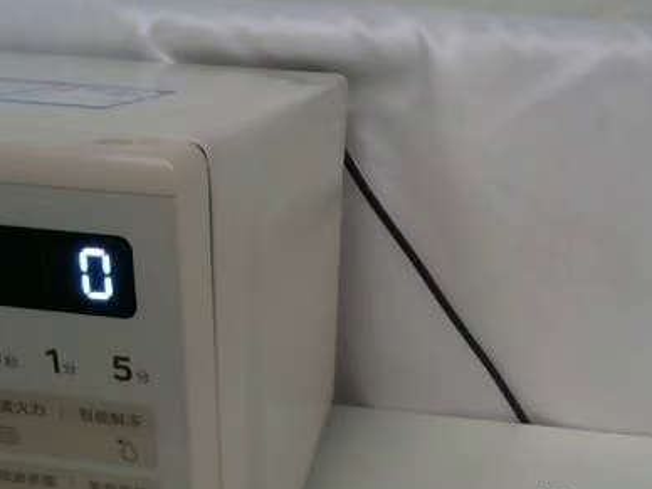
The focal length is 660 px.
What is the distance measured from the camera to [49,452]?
0.677ft

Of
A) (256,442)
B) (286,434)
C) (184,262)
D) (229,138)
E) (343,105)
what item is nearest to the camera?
(184,262)

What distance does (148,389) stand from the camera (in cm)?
19.3

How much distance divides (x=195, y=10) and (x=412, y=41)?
145 mm

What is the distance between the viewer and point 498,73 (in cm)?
42.6

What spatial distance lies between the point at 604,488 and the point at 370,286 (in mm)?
219

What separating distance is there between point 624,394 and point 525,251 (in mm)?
141

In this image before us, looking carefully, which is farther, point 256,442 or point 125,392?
point 256,442

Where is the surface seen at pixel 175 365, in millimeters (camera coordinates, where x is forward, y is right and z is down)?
(189, -42, 34)

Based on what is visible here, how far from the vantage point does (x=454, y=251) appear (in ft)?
1.546

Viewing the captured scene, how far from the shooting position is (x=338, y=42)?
435 millimetres

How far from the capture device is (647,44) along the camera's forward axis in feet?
1.336

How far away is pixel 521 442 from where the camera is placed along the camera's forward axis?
48.4cm

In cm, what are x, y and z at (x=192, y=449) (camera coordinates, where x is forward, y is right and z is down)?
(19.8, -4.0, 6.2)

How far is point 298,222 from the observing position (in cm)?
31.9

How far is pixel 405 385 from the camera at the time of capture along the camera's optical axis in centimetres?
51.7

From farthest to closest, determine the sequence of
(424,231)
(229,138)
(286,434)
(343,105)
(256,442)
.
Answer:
1. (424,231)
2. (343,105)
3. (286,434)
4. (256,442)
5. (229,138)

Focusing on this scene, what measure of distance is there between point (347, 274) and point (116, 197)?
12.95 inches

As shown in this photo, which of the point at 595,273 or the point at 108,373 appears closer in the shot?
the point at 108,373

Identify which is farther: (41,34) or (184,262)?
(41,34)

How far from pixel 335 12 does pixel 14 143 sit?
0.298 metres

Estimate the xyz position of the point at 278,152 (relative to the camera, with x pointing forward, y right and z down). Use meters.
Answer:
(0.263, -0.018, -0.035)

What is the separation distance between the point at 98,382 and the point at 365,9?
1.059 feet
